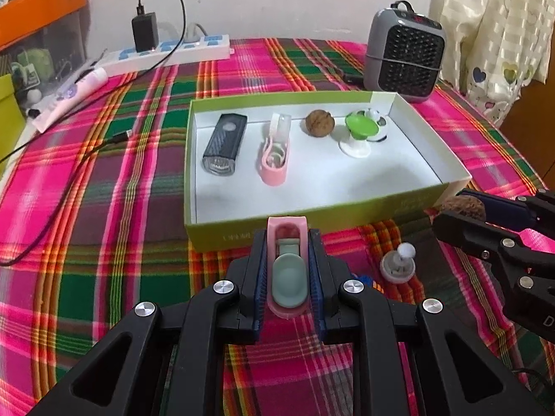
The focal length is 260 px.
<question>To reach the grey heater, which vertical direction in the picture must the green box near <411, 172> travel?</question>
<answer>up</answer>
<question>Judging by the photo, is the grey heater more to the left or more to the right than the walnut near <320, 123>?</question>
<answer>right</answer>
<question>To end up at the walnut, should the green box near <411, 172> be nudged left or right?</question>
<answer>left</answer>
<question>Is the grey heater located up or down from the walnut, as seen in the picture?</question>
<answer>up</answer>
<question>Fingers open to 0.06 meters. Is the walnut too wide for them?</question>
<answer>nope</answer>
